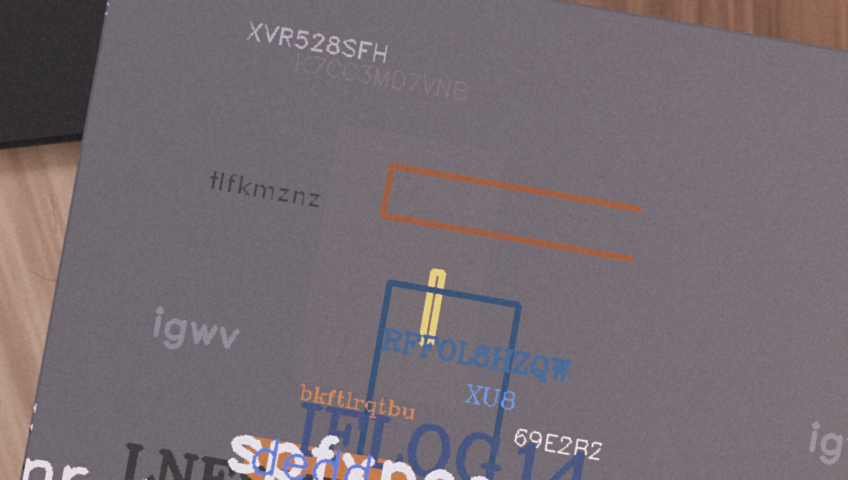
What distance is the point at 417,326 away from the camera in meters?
0.400

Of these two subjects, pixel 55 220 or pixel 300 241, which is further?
pixel 55 220

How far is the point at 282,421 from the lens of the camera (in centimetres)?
40.0

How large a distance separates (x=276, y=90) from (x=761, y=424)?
0.447ft

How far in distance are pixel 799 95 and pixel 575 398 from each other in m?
0.088

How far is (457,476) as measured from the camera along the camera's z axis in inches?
15.71

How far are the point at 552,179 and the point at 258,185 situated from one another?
0.068 m

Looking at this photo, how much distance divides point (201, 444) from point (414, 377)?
5.2cm

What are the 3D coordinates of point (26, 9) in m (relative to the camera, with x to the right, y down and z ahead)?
(-0.113, -0.065, 0.490)

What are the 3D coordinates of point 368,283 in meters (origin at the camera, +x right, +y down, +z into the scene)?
(-0.013, 0.010, 0.401)

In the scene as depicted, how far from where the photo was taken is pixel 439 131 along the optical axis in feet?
1.319

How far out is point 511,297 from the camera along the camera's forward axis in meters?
0.401

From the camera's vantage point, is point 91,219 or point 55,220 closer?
point 91,219

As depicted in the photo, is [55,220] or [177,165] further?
[55,220]

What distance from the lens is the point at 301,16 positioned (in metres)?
0.403

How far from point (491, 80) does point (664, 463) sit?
9.7cm

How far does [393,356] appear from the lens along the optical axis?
1.313 feet

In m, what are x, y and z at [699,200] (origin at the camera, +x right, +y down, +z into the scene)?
(0.064, -0.009, 0.401)

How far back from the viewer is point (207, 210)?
40.1cm

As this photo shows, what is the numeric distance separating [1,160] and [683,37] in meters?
0.206

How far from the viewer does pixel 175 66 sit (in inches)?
15.86
